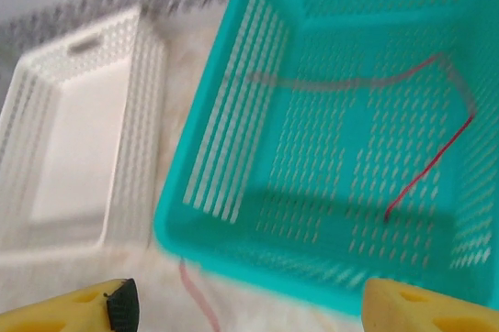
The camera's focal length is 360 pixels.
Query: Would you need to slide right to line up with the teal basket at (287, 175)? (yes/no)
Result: yes
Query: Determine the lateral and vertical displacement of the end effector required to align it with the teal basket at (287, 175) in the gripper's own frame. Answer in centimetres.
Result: Aligning the claw with the teal basket at (287, 175) in the tool frame takes 4.3 centimetres to the right and 11.1 centimetres down.
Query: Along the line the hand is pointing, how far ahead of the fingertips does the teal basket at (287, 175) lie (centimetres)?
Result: To be level with the teal basket at (287, 175), the gripper must still advance 27.4 centimetres.
